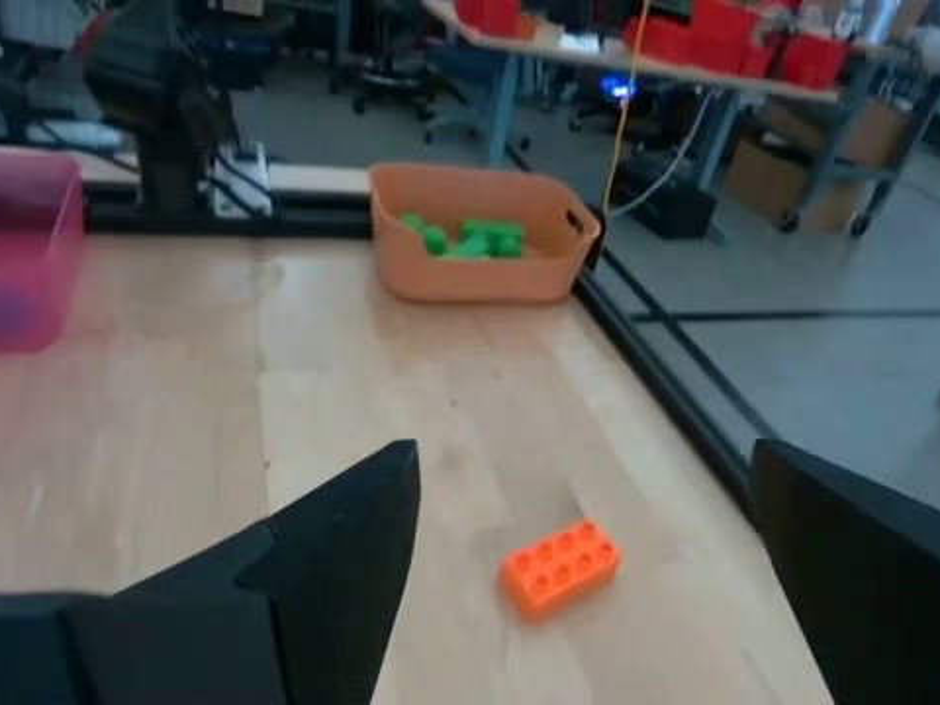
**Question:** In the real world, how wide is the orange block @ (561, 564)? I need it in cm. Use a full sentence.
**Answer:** The orange block @ (561, 564) is roughly 3.6 cm across.

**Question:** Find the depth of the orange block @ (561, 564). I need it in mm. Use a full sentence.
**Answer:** The camera is separated from the orange block @ (561, 564) by 338 mm.

